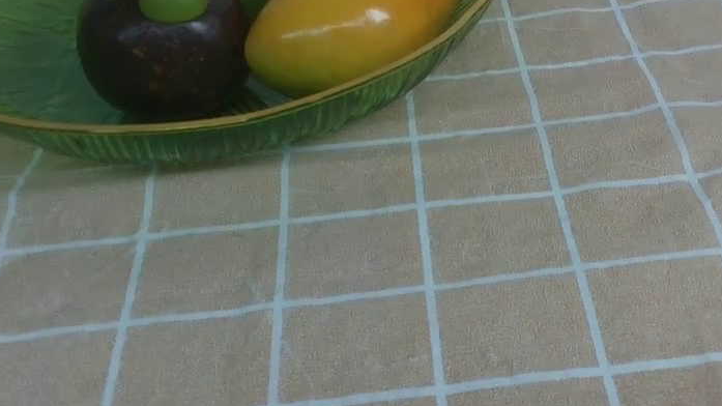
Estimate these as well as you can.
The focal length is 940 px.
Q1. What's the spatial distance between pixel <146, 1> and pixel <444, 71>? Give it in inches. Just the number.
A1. 4.7

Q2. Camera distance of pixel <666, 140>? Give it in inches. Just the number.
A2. 13.1

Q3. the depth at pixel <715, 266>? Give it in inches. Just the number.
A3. 11.2

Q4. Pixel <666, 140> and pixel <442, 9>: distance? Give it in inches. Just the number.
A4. 3.9

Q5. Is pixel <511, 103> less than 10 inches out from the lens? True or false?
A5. false

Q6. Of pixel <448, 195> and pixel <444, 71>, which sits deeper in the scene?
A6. pixel <444, 71>

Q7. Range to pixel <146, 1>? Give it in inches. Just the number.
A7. 13.4

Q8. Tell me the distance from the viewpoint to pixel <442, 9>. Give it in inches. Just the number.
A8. 14.3

